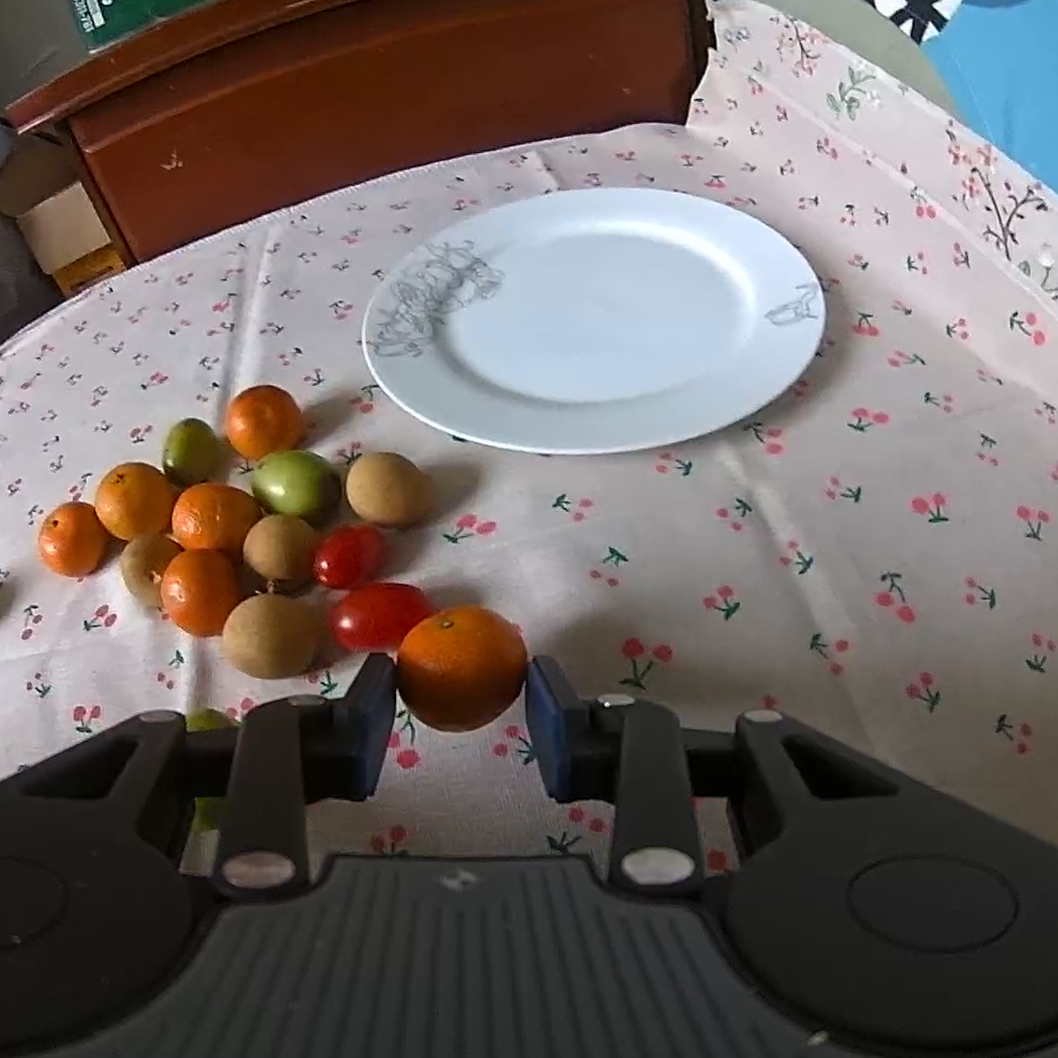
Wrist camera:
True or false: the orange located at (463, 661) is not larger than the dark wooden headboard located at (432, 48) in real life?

true

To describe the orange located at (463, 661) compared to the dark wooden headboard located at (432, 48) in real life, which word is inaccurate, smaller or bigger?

bigger

